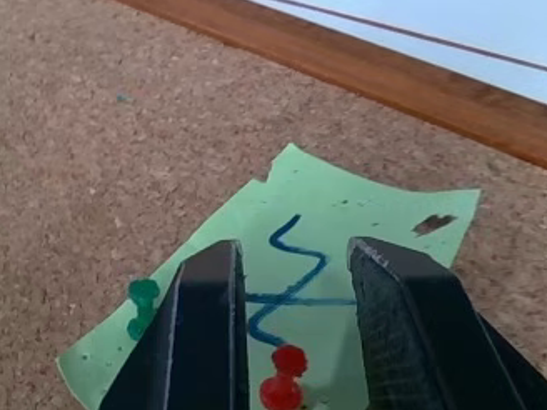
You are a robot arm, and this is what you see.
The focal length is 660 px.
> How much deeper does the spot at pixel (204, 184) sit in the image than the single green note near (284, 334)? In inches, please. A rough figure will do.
approximately 1 in
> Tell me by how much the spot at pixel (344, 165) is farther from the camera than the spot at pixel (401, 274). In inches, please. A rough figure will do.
approximately 3 in
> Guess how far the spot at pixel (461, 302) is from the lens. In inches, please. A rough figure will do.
approximately 3 in
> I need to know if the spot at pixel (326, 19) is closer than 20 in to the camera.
yes
